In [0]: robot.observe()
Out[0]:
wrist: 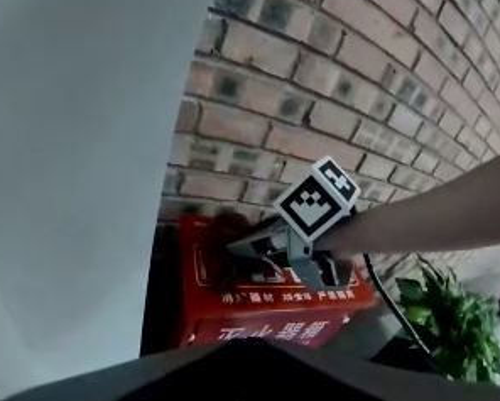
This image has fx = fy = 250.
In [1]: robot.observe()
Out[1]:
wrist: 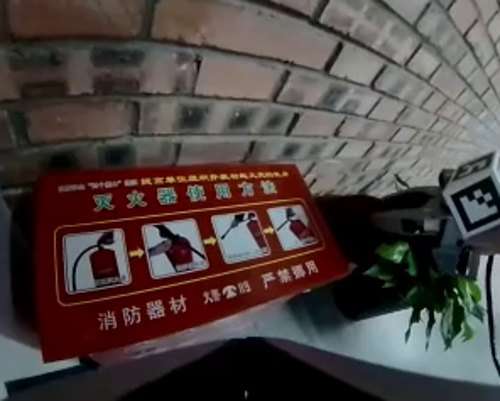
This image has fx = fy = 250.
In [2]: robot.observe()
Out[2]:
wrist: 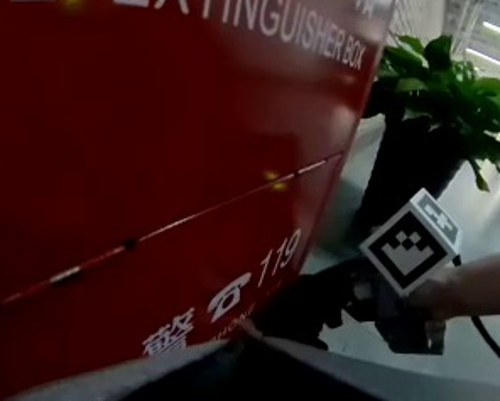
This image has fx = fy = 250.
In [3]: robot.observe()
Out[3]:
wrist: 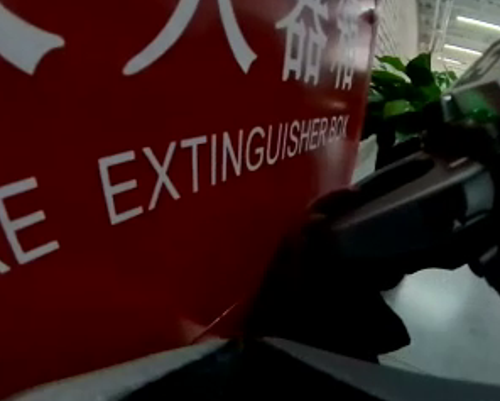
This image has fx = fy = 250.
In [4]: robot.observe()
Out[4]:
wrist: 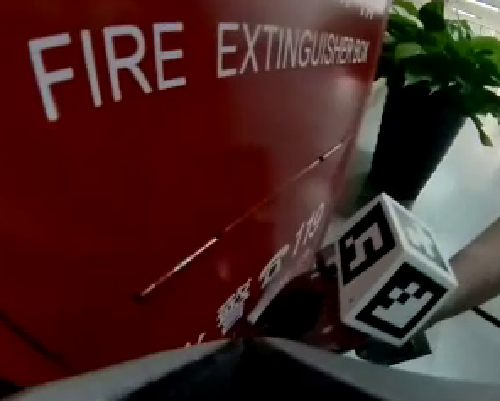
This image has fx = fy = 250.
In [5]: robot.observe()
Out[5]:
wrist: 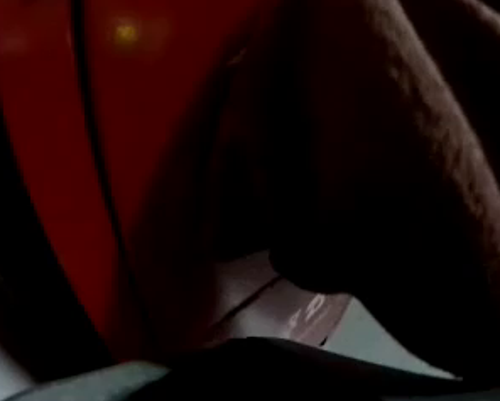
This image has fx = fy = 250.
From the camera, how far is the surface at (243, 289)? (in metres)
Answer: 0.125m.
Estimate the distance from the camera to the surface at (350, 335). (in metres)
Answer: 0.467m.
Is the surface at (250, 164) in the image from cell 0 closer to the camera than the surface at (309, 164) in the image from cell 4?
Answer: Nope.
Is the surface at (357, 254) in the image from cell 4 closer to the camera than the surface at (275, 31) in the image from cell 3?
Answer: Nope.
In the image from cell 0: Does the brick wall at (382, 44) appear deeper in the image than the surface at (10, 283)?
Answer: Yep.
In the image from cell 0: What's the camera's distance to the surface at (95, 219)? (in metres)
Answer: 0.230m.
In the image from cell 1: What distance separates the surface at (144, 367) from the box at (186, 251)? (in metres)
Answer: 0.200m.
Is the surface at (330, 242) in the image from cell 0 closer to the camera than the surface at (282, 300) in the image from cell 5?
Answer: Nope.
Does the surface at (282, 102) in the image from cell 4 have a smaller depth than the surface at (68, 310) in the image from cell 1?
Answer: Yep.
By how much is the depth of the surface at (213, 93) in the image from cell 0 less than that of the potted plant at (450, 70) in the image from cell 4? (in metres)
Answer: 0.090m.
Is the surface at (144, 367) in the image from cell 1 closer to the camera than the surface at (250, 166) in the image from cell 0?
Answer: Yep.
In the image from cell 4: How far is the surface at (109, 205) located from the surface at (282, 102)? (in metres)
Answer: 0.092m.
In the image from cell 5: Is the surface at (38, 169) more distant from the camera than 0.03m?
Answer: Yep.
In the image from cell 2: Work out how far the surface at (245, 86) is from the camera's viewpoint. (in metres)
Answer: 0.097m.
